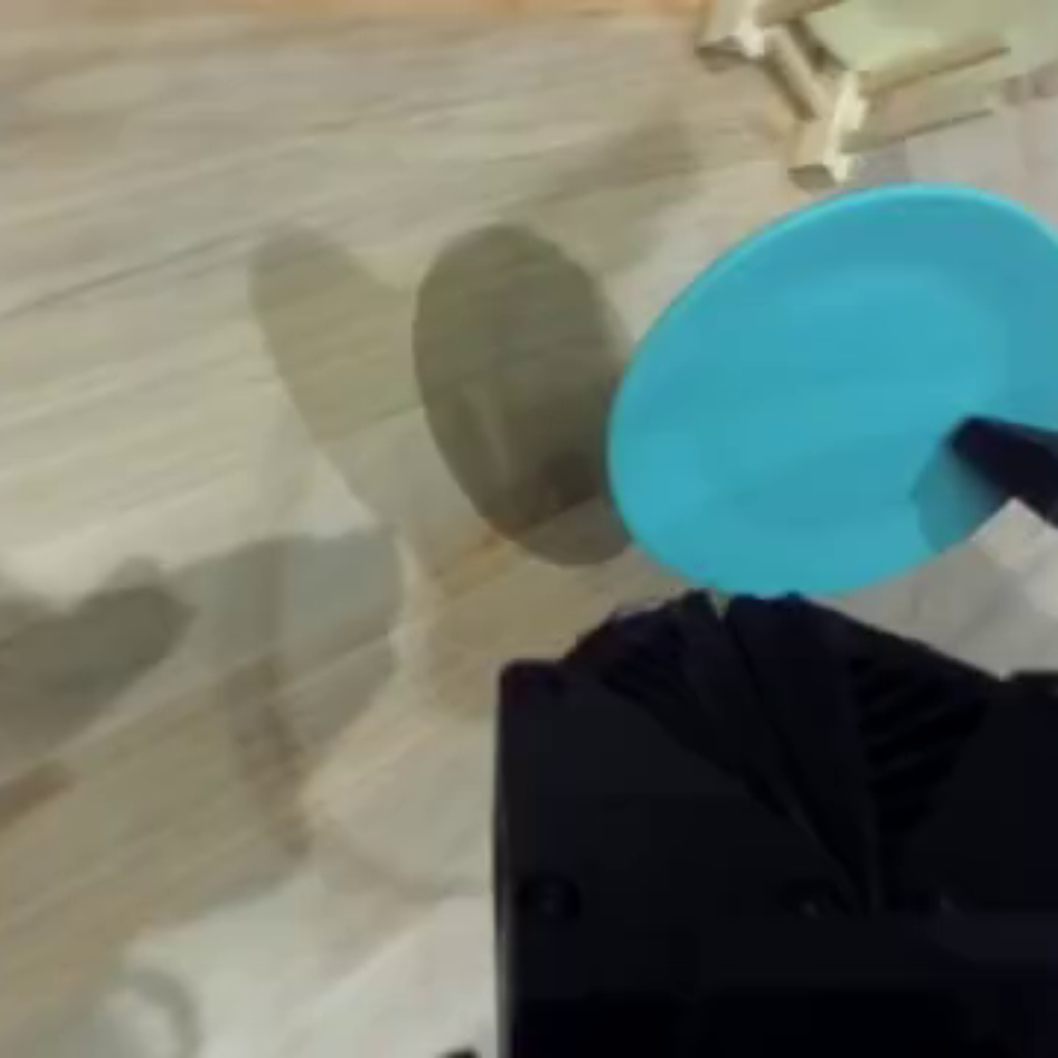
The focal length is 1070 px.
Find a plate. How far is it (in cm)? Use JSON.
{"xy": [853, 383], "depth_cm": 25.1}
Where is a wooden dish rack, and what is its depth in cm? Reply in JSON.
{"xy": [853, 54], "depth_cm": 40.1}
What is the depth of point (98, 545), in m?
0.234
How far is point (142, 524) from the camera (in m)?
0.241
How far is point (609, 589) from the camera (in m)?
0.351
